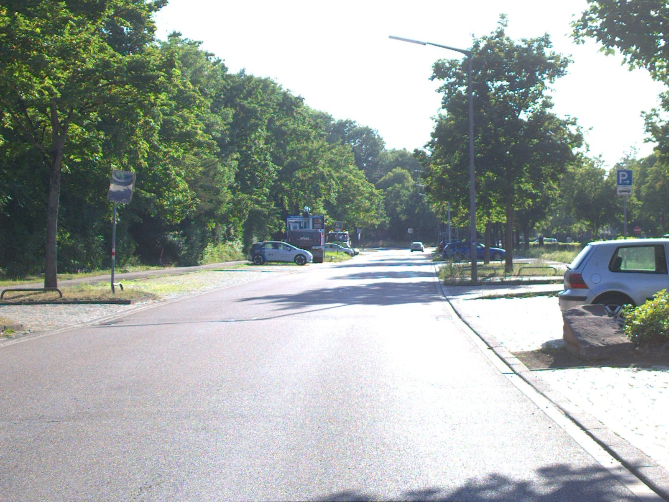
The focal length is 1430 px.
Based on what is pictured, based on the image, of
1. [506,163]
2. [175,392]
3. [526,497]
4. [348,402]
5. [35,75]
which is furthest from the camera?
[506,163]

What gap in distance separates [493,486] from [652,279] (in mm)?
12302

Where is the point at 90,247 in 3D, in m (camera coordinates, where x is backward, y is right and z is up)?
(-62.10, -10.57, 0.15)

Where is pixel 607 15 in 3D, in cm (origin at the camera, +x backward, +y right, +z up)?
(-1858, 354, 304)

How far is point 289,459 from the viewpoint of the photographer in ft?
33.5

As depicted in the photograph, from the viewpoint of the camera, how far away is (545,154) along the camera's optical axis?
57.6 m

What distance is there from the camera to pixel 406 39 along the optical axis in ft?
160

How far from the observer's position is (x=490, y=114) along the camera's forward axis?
5837 centimetres

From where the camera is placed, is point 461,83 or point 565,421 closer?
point 565,421

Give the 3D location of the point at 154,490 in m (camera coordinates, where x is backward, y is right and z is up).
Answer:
(-8.89, -1.11, -1.47)

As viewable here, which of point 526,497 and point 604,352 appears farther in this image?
point 604,352

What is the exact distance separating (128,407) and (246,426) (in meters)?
1.88

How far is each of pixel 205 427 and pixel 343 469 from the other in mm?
2519

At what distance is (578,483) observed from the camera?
9274 millimetres

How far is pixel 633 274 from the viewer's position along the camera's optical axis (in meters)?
20.9

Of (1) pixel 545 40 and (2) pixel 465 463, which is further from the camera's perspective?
(1) pixel 545 40

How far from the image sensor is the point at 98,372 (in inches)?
690

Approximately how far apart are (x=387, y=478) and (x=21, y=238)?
5070 cm

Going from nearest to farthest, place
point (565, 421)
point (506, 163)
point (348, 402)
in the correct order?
point (565, 421), point (348, 402), point (506, 163)

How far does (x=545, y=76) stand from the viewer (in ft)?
190

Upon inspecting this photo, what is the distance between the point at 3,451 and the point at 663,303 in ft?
40.6

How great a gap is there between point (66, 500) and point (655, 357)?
386 inches

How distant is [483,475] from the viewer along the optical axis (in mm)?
9574
